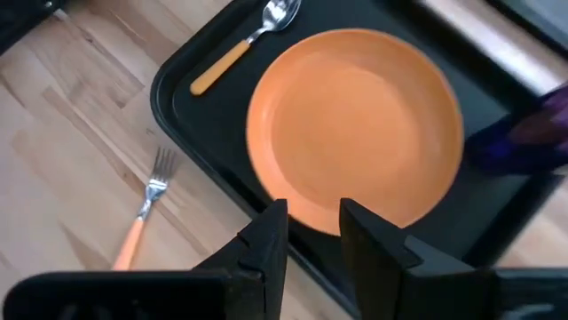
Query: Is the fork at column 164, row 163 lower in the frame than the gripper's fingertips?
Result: No.
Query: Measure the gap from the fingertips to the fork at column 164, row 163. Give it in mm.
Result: 311 mm.
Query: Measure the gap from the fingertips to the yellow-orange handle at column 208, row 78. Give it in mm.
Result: 319 mm.
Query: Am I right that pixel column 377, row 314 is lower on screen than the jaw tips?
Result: Yes.
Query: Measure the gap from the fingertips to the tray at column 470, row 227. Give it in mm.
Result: 323 mm.
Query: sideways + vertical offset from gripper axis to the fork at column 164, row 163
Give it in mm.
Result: Left 172 mm / down 77 mm.
